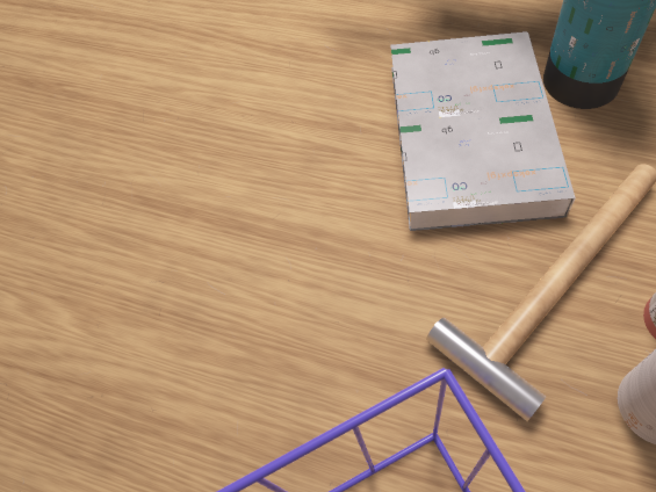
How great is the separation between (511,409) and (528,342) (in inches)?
2.64

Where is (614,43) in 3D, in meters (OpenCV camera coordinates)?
(0.286, -0.202, 0.550)

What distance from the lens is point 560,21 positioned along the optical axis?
0.583m

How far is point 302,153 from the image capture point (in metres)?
0.650

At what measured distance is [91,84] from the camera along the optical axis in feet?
2.458

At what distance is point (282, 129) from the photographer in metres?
0.672

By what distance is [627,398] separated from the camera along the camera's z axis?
1.455 ft

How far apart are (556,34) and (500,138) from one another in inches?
5.28

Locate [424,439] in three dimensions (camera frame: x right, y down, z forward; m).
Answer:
(0.082, 0.164, 0.472)

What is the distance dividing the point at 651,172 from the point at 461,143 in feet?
0.632

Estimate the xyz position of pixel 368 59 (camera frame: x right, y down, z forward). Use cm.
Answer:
(5.1, -23.3, 71.2)

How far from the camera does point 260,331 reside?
0.549 meters

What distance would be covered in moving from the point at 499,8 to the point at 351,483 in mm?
606

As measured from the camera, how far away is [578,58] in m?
0.580

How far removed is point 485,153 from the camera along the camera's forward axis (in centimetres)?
57.4

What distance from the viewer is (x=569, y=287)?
52.8cm
